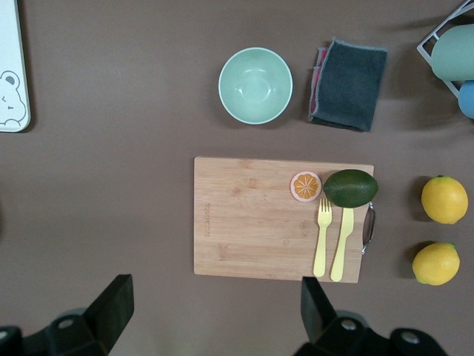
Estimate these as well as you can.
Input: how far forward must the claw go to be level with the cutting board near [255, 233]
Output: 38.2 cm
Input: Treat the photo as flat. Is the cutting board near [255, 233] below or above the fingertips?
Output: above
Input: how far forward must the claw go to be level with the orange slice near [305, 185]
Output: 36.4 cm
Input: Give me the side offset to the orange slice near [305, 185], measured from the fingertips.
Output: 13.6 cm to the right
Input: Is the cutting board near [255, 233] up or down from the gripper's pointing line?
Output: down
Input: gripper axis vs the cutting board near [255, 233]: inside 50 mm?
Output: no
